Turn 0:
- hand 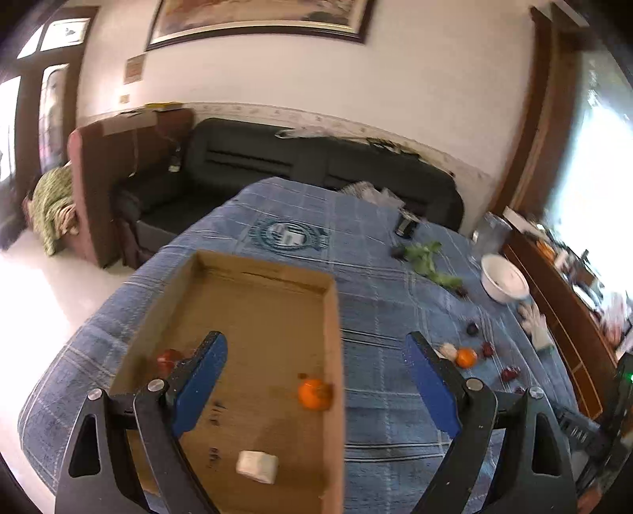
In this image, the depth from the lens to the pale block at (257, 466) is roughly thirteen centimetres.
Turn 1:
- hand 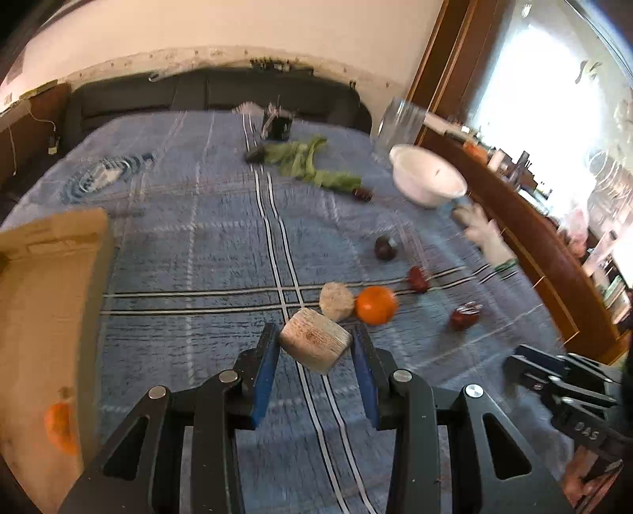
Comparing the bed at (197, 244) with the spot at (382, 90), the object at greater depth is the spot at (382, 90).
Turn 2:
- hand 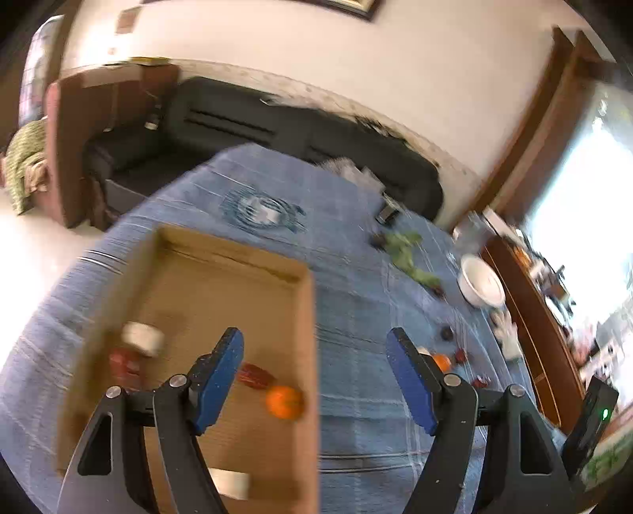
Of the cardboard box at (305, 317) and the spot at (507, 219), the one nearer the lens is the cardboard box at (305, 317).
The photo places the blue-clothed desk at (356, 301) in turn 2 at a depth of thirty-five centimetres.
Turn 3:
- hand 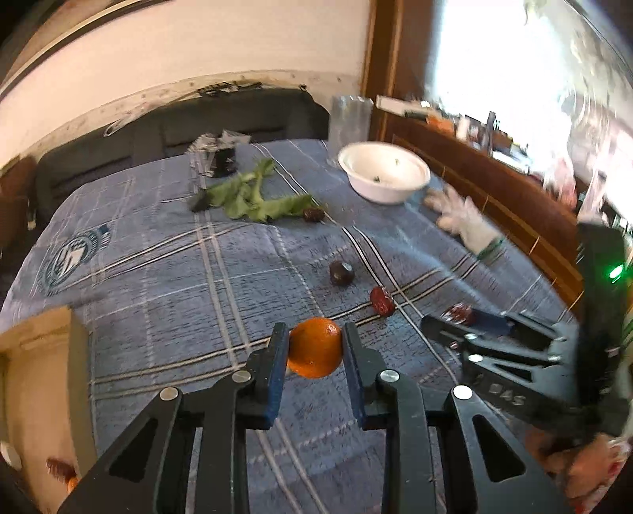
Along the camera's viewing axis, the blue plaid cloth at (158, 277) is twenty-two centimetres out.
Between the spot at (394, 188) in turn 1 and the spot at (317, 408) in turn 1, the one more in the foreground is the spot at (317, 408) in turn 1.
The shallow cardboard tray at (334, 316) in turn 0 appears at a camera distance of twenty-nine centimetres.
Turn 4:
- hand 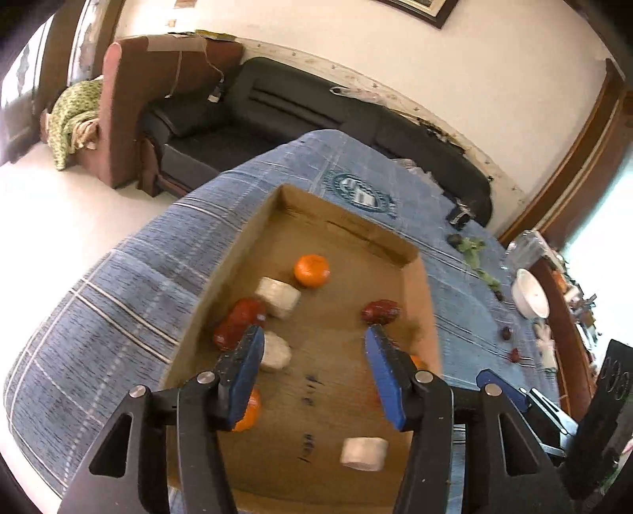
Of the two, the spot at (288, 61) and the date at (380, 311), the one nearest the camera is the date at (380, 311).
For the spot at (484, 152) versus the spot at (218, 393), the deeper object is the spot at (484, 152).
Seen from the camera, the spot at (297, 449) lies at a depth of fourteen centimetres.
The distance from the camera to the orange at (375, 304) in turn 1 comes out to eighteen centimetres.
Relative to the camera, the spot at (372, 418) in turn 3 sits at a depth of seven centimetres.
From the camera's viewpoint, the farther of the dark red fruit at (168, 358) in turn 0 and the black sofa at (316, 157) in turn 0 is the black sofa.
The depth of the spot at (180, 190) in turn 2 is thirty-six centimetres.
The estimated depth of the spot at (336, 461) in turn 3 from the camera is twelve centimetres.
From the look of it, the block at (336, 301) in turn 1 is eighteen centimetres from the camera.
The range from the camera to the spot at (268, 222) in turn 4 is twenty-seven centimetres.
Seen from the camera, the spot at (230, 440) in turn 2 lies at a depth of sixteen centimetres.
